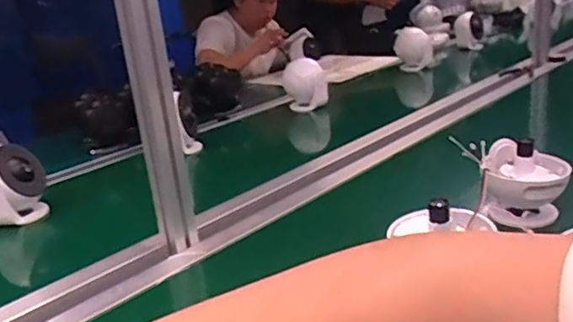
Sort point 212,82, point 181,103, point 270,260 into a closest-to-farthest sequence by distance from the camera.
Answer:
1. point 270,260
2. point 181,103
3. point 212,82

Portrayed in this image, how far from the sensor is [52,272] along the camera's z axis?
1.091 meters

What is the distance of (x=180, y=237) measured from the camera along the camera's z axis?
2.675ft

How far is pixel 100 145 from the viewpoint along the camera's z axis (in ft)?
4.488

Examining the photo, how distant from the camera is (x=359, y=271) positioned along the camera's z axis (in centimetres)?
20.5

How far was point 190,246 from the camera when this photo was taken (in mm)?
818

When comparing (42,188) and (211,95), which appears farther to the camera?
(211,95)

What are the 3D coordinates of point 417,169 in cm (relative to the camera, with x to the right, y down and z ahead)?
(19.0, 1.3, 81.9)

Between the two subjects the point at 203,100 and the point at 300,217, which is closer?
the point at 300,217

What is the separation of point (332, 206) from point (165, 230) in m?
0.259

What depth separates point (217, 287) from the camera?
854 millimetres

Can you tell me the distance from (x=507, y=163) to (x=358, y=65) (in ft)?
5.117

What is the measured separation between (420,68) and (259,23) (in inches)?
25.74

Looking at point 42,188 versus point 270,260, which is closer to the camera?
point 270,260

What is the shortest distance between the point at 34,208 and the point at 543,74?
5.014 ft

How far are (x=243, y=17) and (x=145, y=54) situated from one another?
148.4 cm

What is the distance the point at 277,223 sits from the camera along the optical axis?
875 millimetres

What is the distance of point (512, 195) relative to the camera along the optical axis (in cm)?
79.4

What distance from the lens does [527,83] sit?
1.717 m

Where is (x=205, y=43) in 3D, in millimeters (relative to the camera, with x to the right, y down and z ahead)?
(-310, -448, 2148)

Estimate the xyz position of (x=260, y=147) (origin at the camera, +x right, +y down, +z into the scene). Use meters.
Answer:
(-0.083, -0.042, 1.832)

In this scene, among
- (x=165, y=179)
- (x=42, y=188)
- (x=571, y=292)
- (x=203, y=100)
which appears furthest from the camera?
(x=203, y=100)

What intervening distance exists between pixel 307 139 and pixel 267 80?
0.573 metres
